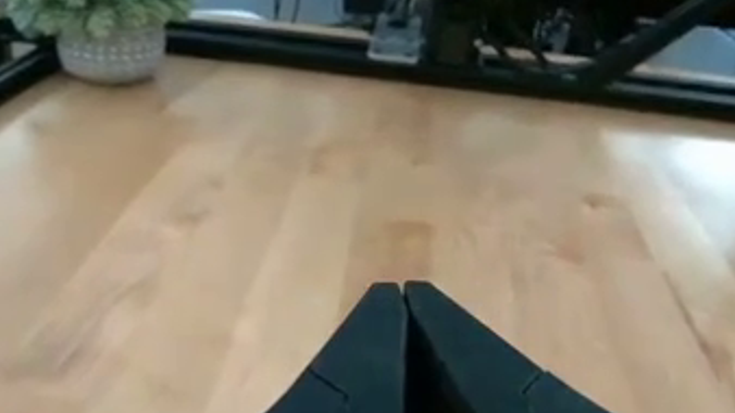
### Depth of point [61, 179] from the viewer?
45.9 centimetres

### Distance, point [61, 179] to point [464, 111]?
35.4 centimetres

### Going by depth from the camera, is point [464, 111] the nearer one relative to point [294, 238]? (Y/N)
N

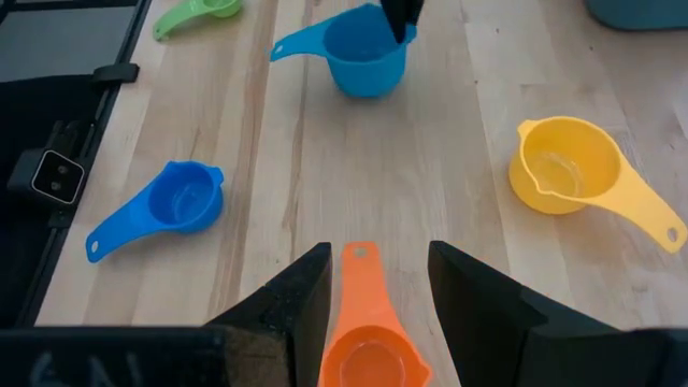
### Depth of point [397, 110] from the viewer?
37.1 centimetres

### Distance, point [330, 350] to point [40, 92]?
48.3 centimetres

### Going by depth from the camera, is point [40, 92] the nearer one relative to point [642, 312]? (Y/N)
N

